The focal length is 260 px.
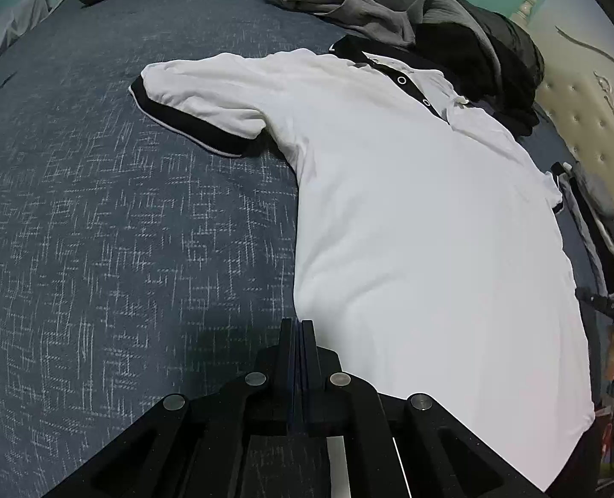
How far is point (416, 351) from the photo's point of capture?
155mm

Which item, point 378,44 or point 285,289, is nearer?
point 285,289

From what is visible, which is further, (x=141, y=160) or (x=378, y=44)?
(x=378, y=44)

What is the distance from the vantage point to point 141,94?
0.584 ft

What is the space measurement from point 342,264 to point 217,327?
0.279 ft

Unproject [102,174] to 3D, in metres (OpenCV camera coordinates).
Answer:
(-0.149, -0.056, 0.145)

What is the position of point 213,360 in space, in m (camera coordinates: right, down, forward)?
(-0.049, 0.059, 0.124)

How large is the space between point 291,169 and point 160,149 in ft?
0.338

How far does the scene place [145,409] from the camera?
101 mm

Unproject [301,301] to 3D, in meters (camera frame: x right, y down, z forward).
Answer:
(-0.003, 0.030, 0.152)

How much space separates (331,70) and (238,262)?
0.743 feet

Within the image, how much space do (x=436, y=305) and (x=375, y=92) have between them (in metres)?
0.224

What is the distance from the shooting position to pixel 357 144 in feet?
0.697

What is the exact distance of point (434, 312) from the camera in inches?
6.69

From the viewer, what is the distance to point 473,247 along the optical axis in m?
0.210

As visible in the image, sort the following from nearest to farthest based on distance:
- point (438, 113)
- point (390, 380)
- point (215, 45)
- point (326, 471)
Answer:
point (326, 471) < point (390, 380) < point (215, 45) < point (438, 113)

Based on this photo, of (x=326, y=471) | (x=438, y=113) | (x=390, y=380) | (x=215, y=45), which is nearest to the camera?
(x=326, y=471)

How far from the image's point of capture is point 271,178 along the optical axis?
18.4 cm

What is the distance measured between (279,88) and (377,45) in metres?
0.260

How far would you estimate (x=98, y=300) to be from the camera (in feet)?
0.378

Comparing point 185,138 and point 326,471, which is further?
point 185,138

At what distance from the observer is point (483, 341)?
17.1 cm

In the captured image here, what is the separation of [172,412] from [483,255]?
0.852ft
